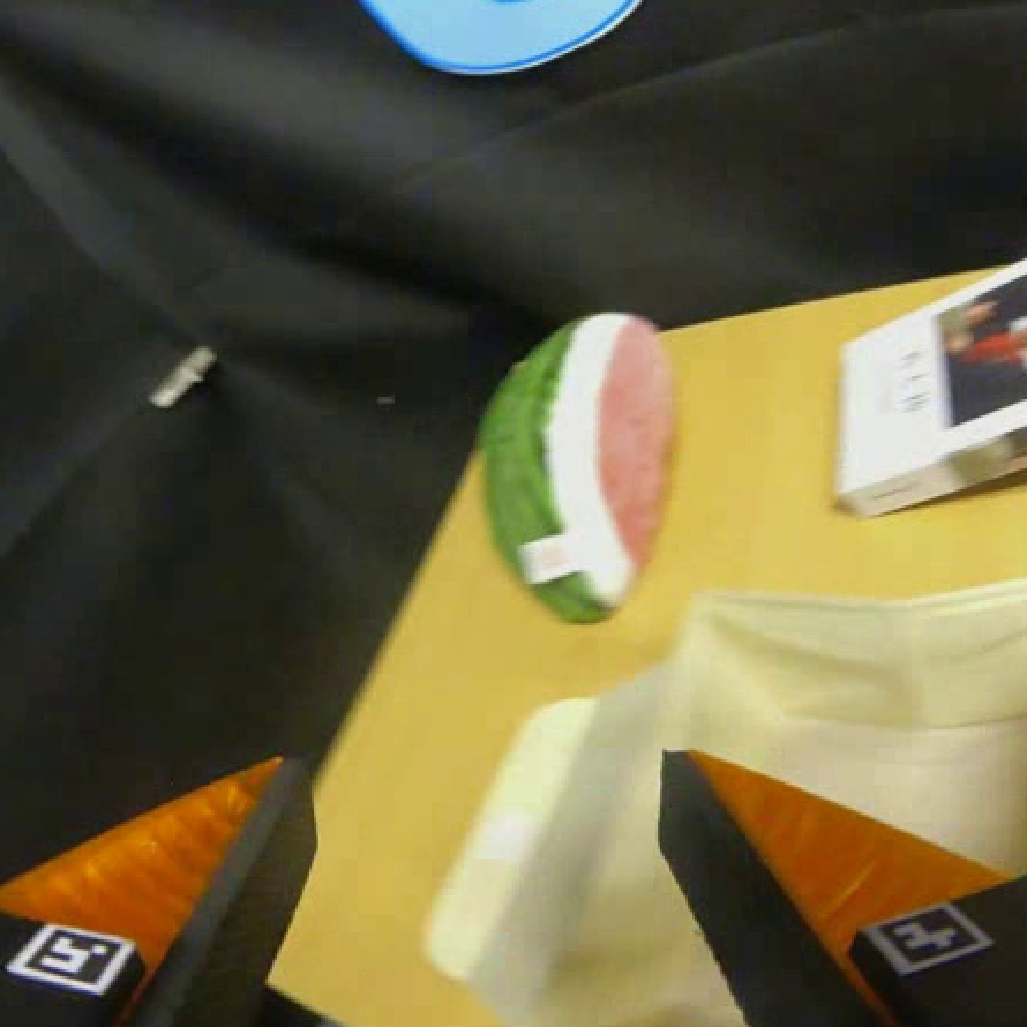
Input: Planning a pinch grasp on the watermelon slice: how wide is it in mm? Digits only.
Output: 143
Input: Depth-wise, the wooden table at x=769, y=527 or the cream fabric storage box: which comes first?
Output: cream fabric storage box
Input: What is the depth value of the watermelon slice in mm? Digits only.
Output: 543
